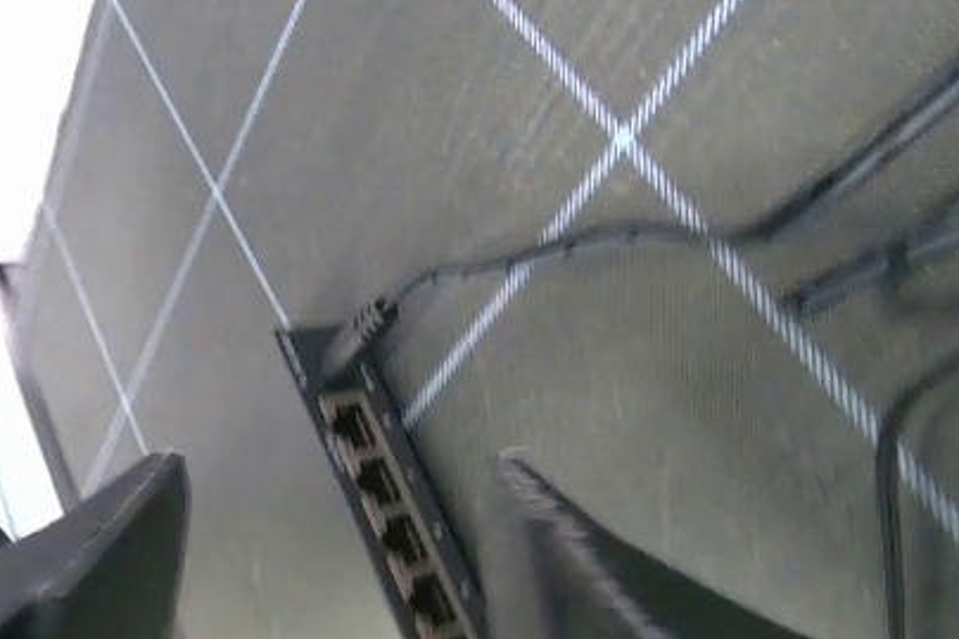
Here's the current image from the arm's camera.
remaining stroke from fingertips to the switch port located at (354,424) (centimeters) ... 4.5
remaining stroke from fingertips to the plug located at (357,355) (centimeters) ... 6.1
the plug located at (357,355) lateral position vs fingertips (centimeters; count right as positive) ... 0.5
